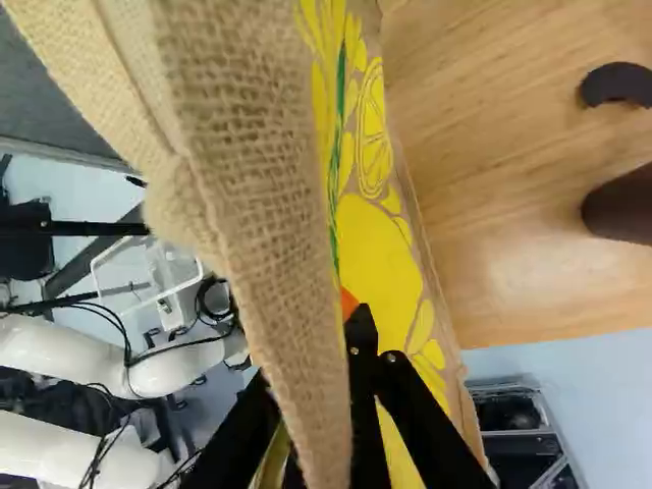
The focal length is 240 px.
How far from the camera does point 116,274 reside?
2.672 feet

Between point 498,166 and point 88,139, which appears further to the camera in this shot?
point 88,139

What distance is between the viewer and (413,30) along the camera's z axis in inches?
14.29

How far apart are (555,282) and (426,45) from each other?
15.05 inches

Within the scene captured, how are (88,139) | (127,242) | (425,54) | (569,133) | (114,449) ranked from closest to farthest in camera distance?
(569,133) → (425,54) → (114,449) → (88,139) → (127,242)

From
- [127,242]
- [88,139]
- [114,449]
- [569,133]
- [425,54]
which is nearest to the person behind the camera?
[569,133]

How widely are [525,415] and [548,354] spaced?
22.8 centimetres

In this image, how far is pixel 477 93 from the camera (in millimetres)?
334

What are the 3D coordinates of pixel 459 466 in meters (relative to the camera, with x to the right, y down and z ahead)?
(0.041, 0.070, 0.080)

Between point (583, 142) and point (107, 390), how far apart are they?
3.024 ft

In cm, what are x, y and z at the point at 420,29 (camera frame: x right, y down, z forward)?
(12.7, -34.1, 35.9)

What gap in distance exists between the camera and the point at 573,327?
30.7 cm

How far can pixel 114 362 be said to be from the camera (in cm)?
57.5

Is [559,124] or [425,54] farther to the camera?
[425,54]

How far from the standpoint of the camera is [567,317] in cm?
30.9

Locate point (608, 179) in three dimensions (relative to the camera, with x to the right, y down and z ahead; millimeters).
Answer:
(327, -91, 281)

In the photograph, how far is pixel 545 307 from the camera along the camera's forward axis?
319 millimetres

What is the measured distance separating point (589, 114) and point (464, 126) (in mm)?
139

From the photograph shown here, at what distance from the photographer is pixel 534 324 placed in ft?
1.068

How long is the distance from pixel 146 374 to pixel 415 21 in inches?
34.10

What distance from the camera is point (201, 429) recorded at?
188.7cm

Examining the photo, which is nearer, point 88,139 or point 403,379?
point 403,379

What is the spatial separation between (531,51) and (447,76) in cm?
10.1
